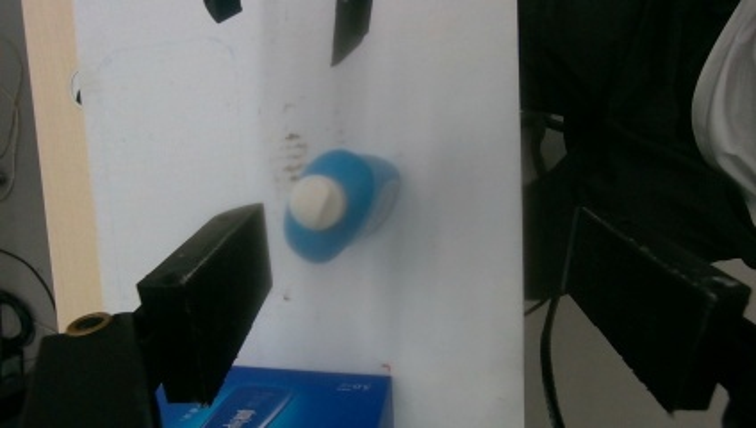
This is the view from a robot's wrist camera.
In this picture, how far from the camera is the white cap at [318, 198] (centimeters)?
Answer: Looks like 22.2 centimeters.
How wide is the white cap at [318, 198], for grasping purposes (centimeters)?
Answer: Probably around 3.3 centimeters.
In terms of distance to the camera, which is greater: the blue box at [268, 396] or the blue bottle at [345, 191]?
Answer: The blue box, I'd say.
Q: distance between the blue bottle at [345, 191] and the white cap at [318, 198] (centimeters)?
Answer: Somewhere around 2.0 centimeters.
